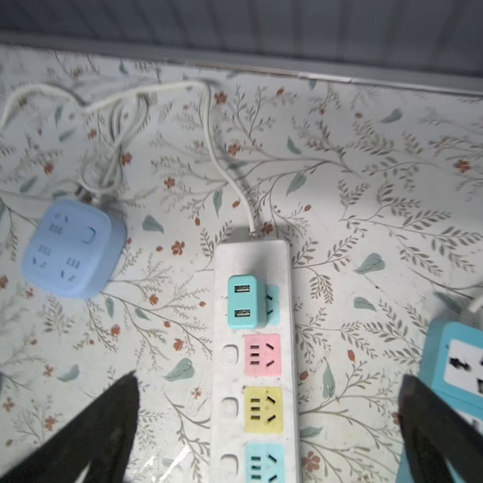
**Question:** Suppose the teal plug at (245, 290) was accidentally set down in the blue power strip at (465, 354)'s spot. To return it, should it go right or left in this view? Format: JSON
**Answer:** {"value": "left"}

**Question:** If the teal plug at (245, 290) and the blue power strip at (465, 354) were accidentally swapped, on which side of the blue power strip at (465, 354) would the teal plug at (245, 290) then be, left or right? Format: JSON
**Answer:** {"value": "right"}

